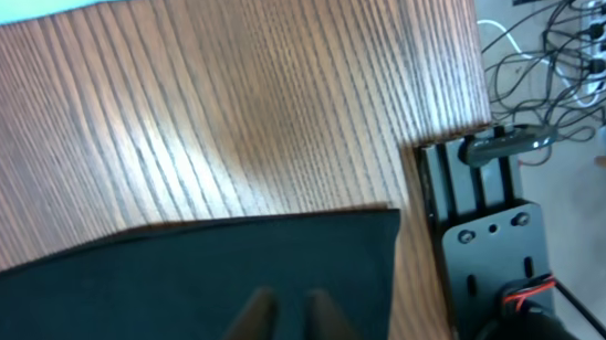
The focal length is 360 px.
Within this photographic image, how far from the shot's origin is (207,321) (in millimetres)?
249

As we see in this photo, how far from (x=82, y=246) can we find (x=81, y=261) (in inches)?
0.40

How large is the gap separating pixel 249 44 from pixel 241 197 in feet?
0.318

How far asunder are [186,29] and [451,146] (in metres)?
0.179

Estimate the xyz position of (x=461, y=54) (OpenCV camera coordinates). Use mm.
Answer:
(104, -76, 241)

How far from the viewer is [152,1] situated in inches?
8.24

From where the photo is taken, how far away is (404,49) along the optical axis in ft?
0.769

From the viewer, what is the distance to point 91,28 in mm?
207

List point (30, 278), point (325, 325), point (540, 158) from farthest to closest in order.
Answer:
1. point (540, 158)
2. point (30, 278)
3. point (325, 325)

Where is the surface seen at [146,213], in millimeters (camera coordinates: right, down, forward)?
(-103, 29, 231)

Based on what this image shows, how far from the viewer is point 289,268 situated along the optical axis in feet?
0.813

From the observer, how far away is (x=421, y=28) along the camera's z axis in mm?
234

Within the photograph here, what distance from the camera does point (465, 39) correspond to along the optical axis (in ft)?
0.784

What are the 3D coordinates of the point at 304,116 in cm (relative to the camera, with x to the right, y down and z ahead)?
(0.1, -3.5, 23.3)

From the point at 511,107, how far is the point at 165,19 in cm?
126.4

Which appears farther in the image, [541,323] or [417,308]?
[417,308]

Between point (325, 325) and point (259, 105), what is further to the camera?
point (259, 105)

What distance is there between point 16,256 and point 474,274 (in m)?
0.303

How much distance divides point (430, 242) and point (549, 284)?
80 mm

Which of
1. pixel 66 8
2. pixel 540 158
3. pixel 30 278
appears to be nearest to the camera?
pixel 66 8

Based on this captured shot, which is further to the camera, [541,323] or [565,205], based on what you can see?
[565,205]

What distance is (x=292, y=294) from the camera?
251 millimetres

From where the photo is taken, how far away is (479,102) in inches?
9.79
